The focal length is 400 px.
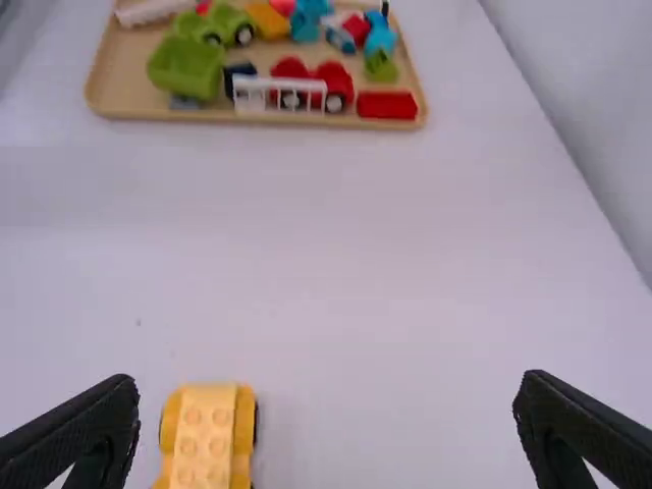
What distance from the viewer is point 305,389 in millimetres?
291

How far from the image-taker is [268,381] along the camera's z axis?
11.46 inches

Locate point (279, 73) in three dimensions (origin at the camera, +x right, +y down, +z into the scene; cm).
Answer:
(-5.3, -19.7, 44.6)

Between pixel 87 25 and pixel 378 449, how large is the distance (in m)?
0.575

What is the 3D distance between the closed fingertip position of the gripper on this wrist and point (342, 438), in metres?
0.206

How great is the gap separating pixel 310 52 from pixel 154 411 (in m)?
0.454

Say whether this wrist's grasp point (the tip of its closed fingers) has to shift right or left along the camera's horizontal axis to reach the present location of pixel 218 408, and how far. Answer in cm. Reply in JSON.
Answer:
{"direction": "left", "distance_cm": 6.6}

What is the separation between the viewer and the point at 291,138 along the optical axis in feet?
1.419

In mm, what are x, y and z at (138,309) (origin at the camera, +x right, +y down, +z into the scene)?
(-146, 46, 306)

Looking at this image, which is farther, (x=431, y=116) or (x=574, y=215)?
(x=431, y=116)

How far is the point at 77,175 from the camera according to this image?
0.366 m

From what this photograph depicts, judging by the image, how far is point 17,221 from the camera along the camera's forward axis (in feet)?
1.092

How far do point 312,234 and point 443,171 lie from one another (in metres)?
0.173

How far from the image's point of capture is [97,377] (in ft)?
0.907

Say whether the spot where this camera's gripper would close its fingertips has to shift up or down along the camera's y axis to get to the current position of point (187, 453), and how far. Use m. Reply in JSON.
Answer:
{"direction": "down", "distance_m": 0.080}

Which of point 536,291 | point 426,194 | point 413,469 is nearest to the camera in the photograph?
point 413,469

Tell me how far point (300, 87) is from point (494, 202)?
0.238 metres

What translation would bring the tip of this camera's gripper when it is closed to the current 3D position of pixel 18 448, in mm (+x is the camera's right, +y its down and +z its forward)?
(-48, -4, -34)

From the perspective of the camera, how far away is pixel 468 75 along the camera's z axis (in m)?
0.550

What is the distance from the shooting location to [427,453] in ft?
0.916

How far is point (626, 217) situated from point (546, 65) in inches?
10.05

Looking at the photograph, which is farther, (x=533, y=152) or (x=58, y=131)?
(x=533, y=152)

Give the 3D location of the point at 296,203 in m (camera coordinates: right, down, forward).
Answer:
(-0.029, -0.044, 0.384)

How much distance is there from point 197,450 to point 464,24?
68.5 cm

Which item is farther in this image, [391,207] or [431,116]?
[431,116]

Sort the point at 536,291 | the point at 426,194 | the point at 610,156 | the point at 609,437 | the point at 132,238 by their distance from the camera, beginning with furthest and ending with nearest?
the point at 610,156
the point at 426,194
the point at 536,291
the point at 132,238
the point at 609,437

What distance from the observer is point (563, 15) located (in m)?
0.529
